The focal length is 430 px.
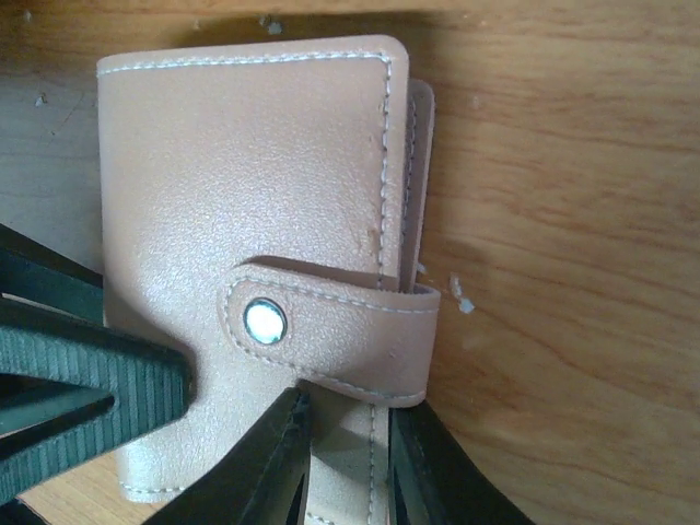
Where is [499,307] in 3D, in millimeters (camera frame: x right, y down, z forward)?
(29, 9, 84)

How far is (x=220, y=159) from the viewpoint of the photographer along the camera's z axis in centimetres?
8.4

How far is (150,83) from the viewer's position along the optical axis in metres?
0.087

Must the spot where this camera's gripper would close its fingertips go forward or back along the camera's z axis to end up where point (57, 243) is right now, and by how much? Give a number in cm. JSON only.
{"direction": "forward", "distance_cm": 5.5}

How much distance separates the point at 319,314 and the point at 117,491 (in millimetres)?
130

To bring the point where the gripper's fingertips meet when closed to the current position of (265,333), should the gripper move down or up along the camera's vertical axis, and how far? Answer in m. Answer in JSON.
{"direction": "up", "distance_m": 0.018}

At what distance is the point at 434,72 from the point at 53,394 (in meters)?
0.112

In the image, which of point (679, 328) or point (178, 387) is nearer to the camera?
point (679, 328)

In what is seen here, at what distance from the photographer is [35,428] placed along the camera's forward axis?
0.095m

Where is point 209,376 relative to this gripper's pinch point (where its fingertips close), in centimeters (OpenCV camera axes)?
(-3.3, -0.6, 0.0)

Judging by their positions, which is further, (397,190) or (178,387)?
(178,387)

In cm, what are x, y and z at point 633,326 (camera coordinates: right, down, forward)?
(5.0, 1.2, 7.4)

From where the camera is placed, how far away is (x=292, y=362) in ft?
0.279

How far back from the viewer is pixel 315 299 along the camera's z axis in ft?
0.264

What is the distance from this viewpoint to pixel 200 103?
84 millimetres

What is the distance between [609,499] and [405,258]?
59mm

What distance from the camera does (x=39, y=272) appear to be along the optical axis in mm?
109

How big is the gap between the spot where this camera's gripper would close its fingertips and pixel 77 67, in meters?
0.133

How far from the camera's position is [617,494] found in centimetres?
7.9

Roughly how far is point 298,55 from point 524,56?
41mm

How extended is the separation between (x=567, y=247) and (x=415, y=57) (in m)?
0.047

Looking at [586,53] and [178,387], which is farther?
[178,387]

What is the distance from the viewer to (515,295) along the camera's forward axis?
82 millimetres

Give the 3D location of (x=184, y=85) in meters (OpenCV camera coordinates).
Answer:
(-0.033, -0.035, 0.084)

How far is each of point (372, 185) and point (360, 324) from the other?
0.082 feet
